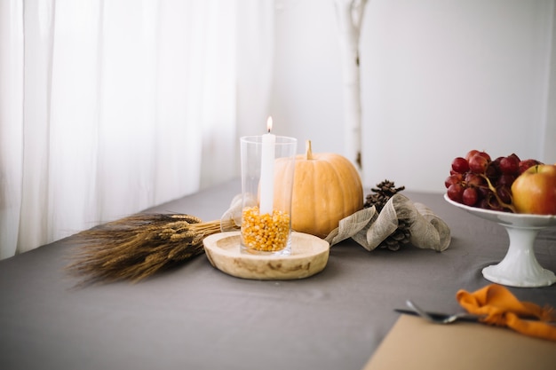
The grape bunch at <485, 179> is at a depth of 143 centimeters.
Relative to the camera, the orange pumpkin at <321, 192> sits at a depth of 166 centimeters.
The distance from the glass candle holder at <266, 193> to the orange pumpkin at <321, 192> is 21 centimeters.
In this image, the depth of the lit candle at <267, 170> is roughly 147 centimeters.
